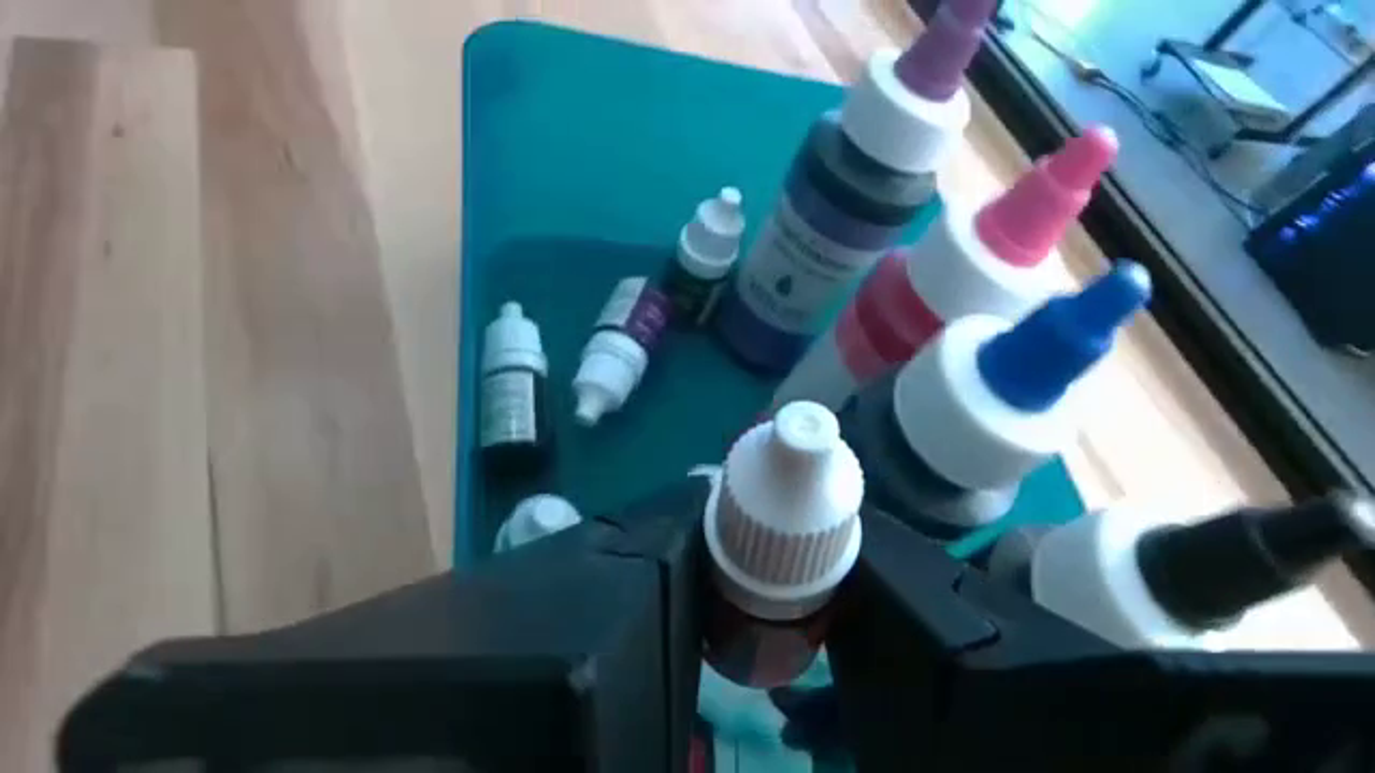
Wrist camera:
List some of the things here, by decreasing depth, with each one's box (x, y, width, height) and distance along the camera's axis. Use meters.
1. teal tray: [455, 21, 628, 546], 0.206 m
2. purple-capped ink bottle: [574, 277, 96, 150], 0.197 m
3. purple-capped ink bottle: [718, 0, 277, 374], 0.165 m

